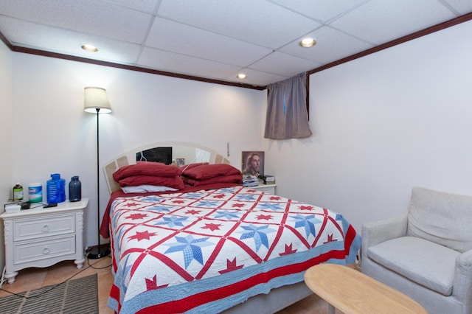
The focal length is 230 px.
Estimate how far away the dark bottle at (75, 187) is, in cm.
262.3
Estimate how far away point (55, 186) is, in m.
2.559
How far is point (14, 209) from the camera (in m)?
2.170
